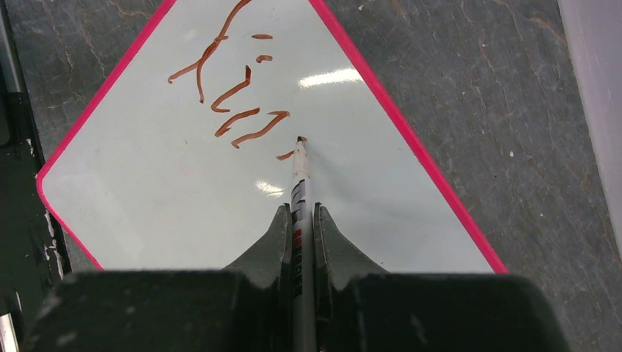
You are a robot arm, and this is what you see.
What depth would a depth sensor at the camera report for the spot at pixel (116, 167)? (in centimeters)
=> ~24.1 centimetres
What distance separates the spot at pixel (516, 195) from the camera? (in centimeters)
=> ~44.0 centimetres
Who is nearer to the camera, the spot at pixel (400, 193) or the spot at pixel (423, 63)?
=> the spot at pixel (400, 193)
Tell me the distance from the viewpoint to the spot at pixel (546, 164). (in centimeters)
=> ~45.5 centimetres
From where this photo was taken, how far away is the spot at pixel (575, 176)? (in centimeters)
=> ~46.7 centimetres
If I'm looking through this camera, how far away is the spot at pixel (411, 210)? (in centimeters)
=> ~18.0 centimetres
